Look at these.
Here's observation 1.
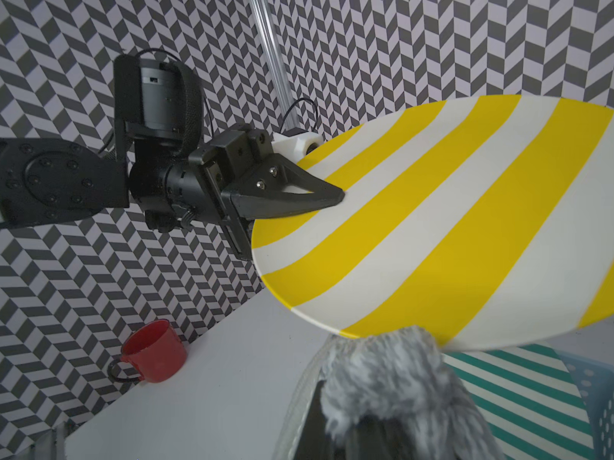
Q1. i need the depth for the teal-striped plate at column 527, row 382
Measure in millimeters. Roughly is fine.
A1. approx. 280 mm

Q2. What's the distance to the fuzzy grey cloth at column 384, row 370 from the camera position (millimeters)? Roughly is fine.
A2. approx. 65 mm

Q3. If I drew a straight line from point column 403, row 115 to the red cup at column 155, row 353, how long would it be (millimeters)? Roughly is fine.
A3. approx. 565 mm

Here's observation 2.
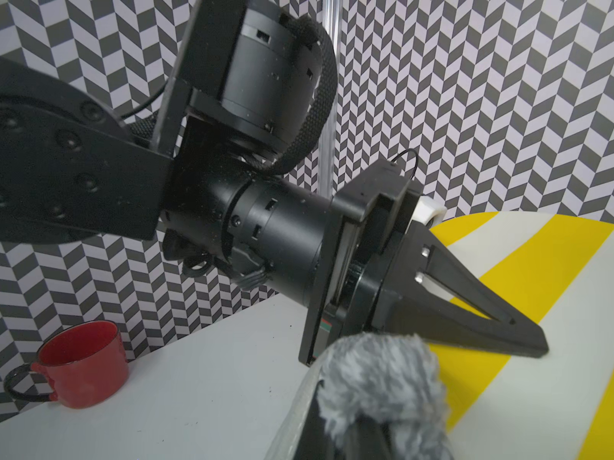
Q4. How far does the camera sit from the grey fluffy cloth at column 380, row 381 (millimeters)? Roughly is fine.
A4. approx. 65 mm

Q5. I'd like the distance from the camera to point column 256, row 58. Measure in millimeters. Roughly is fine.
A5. approx. 119 mm

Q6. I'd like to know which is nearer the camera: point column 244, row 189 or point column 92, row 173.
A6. point column 92, row 173

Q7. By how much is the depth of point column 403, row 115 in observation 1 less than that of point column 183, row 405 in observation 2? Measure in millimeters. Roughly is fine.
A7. 171 mm

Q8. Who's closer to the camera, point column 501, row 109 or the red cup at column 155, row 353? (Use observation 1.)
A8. point column 501, row 109

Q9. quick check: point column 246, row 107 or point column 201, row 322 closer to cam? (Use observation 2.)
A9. point column 246, row 107

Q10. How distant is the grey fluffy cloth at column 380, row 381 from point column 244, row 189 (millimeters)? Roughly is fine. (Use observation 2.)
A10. approx. 96 mm

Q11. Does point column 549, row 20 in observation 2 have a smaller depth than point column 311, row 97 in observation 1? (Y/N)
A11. Y

